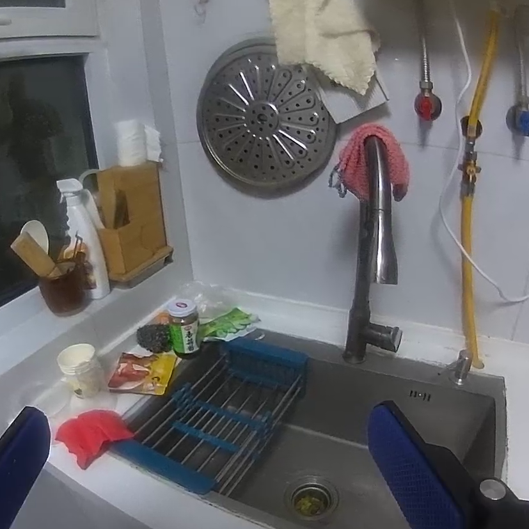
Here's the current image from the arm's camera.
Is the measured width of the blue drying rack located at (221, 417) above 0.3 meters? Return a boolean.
false

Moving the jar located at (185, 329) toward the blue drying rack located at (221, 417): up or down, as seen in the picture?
down

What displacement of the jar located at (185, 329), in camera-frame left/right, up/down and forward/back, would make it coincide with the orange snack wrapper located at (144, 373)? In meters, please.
0.083 meters to the left; 0.090 meters down; 0.003 meters back

